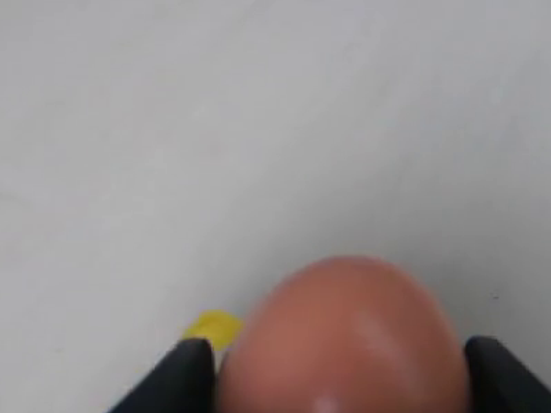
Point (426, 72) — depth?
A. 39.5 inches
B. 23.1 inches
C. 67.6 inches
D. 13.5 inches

D

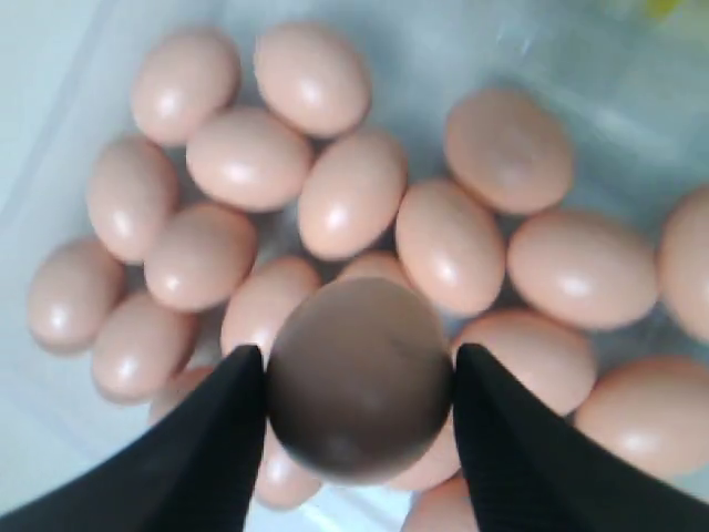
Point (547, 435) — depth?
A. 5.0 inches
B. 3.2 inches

B

